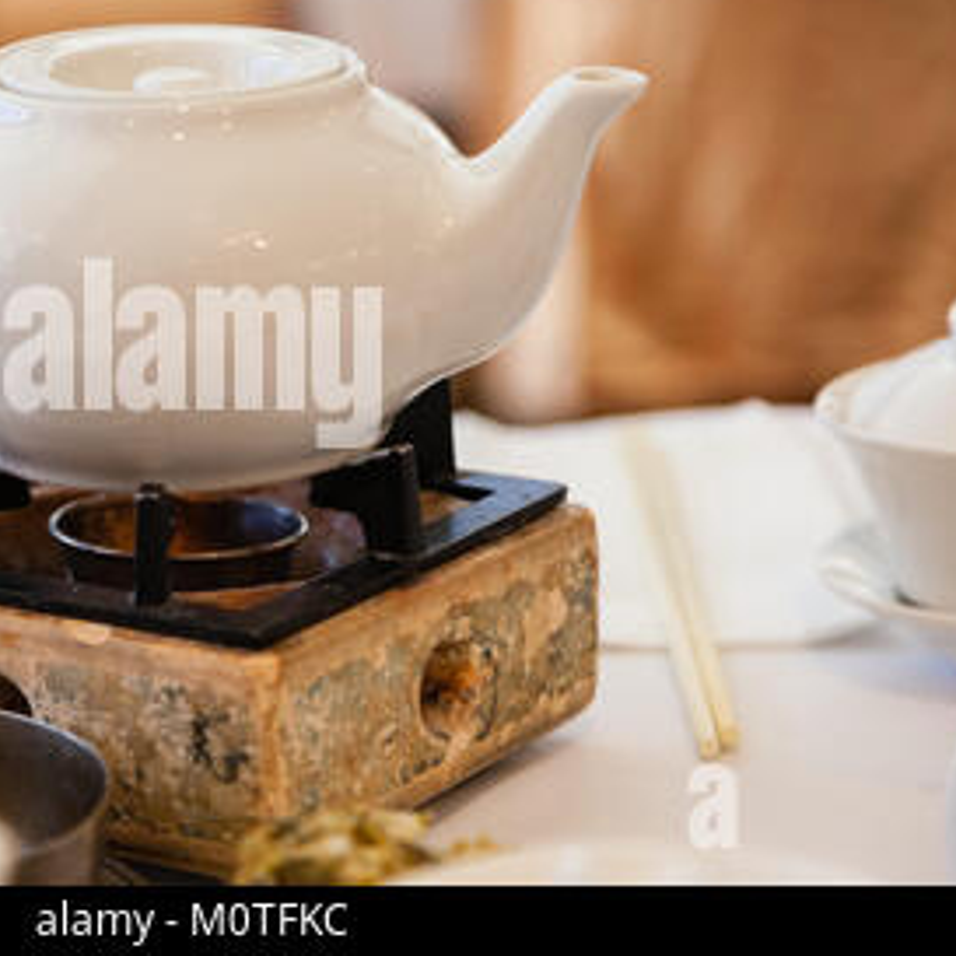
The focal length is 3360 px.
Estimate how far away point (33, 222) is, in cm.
79.8
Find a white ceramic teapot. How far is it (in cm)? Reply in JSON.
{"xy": [180, 243], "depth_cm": 78.9}
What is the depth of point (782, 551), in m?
1.01
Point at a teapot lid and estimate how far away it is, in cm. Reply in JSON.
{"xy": [166, 64], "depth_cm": 84.2}
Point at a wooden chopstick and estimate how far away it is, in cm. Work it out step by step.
Pixel: (684, 600)
Opposite edges: (639, 428), (719, 751)
Size in the image = √((719 − 639)² + (751 − 428)²) = 333 px
Physical size ≈ 9.3 cm
Distance = focal length × physical size ÷ size in the image = 3360 × 9.3 ÷ 333 = 93.8 cm
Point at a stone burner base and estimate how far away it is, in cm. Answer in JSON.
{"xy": [232, 702], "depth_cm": 78.3}
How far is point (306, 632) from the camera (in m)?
0.80
